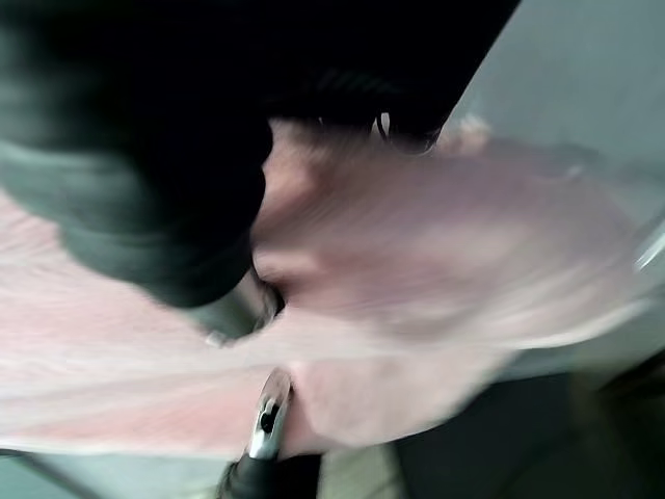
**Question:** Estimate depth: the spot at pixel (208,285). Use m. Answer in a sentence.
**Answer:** Measured from the camera, the spot at pixel (208,285) is 0.086m away.

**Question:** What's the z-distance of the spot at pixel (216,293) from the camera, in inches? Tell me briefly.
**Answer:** The spot at pixel (216,293) sits 3.6in from the camera.

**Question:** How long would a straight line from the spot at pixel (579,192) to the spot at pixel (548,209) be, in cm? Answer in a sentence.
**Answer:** The actual distance between the spot at pixel (579,192) and the spot at pixel (548,209) is close to 2.2cm.

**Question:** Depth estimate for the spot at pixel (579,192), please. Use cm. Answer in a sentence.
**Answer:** The spot at pixel (579,192) appears at a camera distance of 15.4cm.

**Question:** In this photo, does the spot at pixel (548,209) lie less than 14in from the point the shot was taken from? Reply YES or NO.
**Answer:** YES

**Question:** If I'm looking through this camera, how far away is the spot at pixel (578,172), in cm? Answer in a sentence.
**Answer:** From where the picture was taken, the spot at pixel (578,172) is about 16.0cm away.

